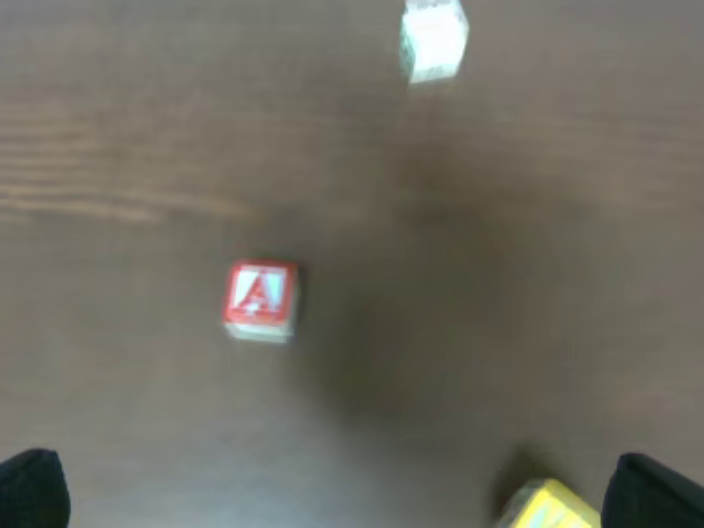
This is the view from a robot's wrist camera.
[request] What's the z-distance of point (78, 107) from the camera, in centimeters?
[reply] 35.4cm.
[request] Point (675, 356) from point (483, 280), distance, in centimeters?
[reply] 10.3cm.
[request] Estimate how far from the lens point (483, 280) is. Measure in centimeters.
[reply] 31.6cm.
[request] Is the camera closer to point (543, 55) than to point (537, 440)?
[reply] No.
